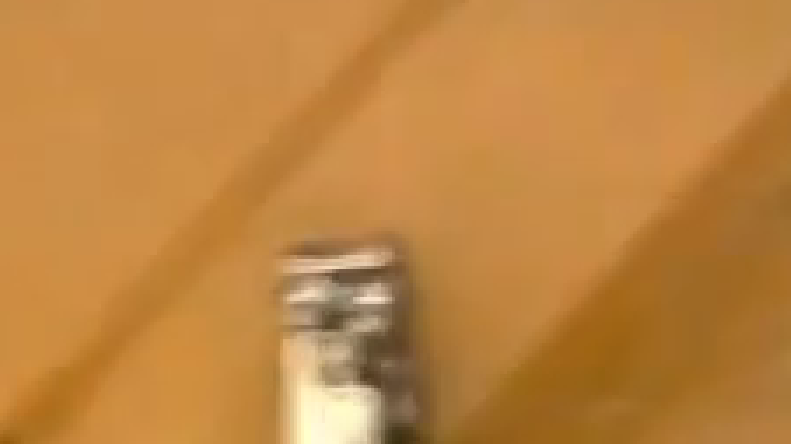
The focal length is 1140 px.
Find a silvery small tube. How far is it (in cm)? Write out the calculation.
Position in the image: (348, 379)
Endpoints: (281, 398), (421, 398)
Size in pixels = 421 − 281 = 140 px
True size ≈ 2.0 cm
Distance = focal length × true size / size in pixels = 1140 × 2.0 / 140 = 16.3 cm
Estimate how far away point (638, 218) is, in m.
0.169
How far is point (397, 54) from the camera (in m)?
0.166
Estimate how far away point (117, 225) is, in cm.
16.3
